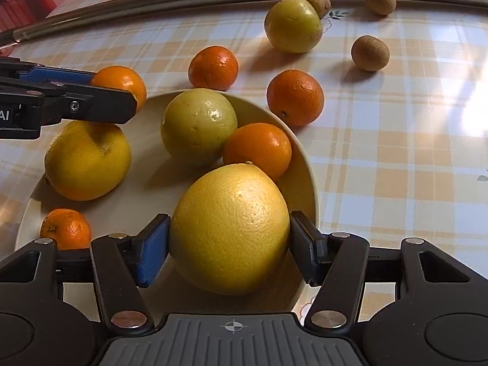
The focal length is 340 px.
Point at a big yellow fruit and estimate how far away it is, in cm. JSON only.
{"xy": [228, 230], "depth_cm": 11.4}
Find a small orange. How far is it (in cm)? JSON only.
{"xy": [261, 143], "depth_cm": 18.0}
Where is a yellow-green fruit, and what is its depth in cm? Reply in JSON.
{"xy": [294, 28], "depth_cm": 24.6}
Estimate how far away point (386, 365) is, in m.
0.04
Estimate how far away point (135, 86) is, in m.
0.19
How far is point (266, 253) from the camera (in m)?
0.12
